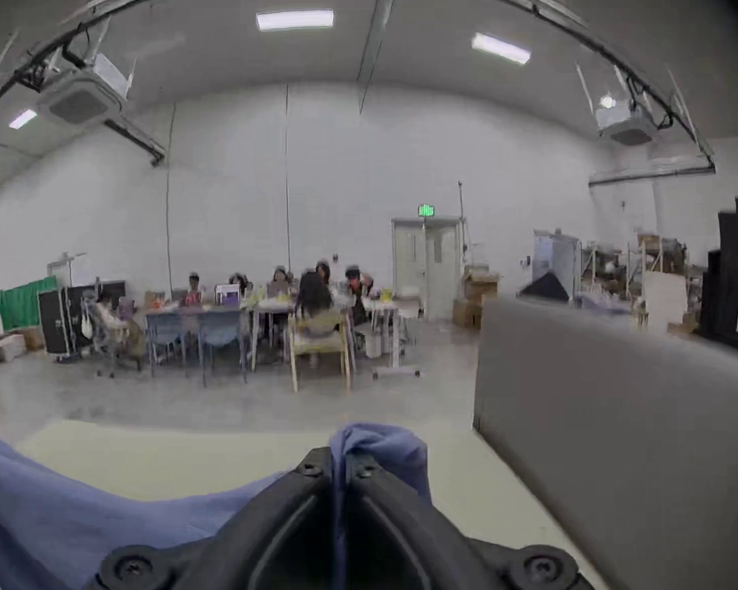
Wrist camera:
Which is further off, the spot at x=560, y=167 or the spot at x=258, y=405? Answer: The spot at x=560, y=167.
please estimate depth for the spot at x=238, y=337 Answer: 2.72 m.
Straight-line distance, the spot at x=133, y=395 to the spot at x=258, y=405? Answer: 1.40 m.
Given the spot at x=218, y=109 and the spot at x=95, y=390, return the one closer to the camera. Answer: The spot at x=95, y=390.
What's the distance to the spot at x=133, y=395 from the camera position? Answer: 2.09 m.
